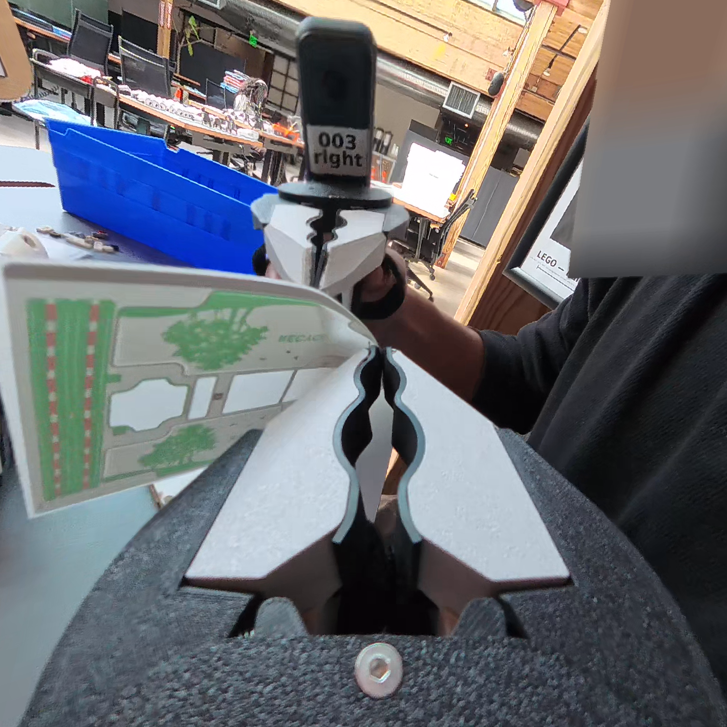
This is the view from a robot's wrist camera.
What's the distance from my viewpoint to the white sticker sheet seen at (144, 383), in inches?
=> It's roughly 3.7 inches from the lens.
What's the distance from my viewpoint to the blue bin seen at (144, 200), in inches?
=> It's roughly 20.6 inches from the lens.
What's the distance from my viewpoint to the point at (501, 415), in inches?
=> It's roughly 15.7 inches from the lens.
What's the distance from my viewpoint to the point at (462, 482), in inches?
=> It's roughly 3.1 inches from the lens.
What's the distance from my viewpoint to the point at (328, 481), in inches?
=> It's roughly 3.2 inches from the lens.
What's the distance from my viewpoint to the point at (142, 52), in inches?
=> It's roughly 144.6 inches from the lens.
